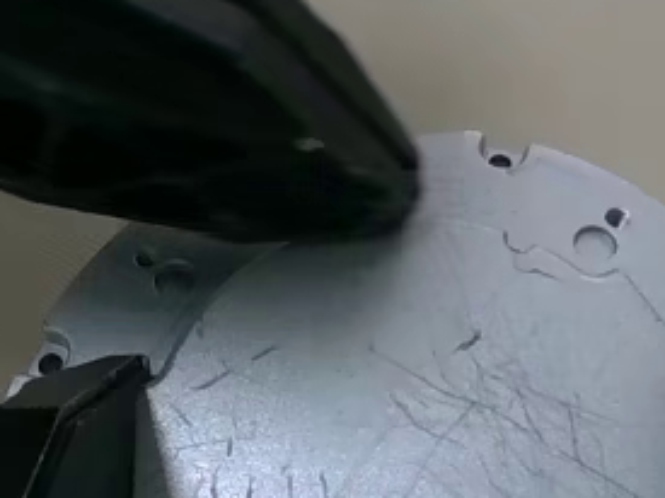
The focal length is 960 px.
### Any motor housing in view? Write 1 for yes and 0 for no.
1

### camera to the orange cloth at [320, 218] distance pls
The camera can't see the orange cloth from here.

